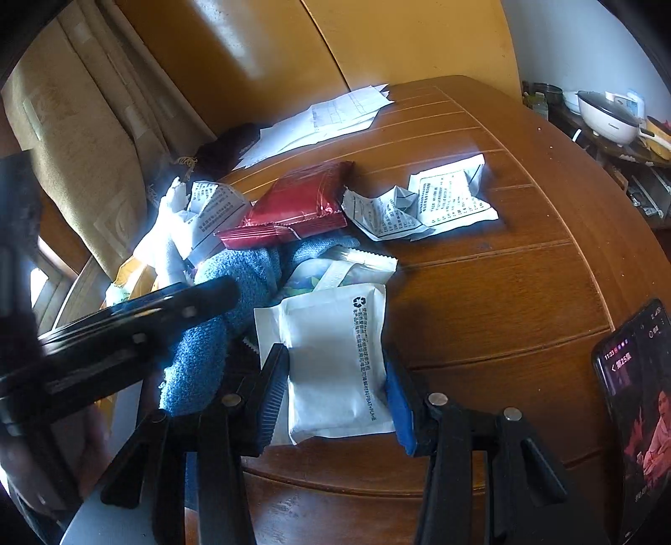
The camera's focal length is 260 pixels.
1. How much distance separates the camera from the white packet located at 336,356 (centimeters)? Tell me briefly.
11.4cm or so.
2. Quick one: depth of the point at 283,220 (centimeters)? Answer in a sentence.
I'd estimate 16.4cm.
3. Has the point at 261,297 got more than 10cm of space between it and the camera?
Yep
4. How far does the point at 405,147 lie from the point of view of this shot (centimeters)? Tell me briefly.
25.2cm from the camera.
5. Is the point at 303,415 or is the point at 146,141 the farther one from the camera? Answer in a sentence.
It's the point at 146,141.
6. Check: the point at 356,468 nearer than 20cm to camera?
Yep
7. What's the depth of the point at 523,368 in this frame (centimeters)? Tell me briefly.
9.5cm, roughly.
8. Estimate the distance that separates the point at 283,220 and the point at 405,147. Measure in centimeters. Tell me briefly.
About 18.0cm.
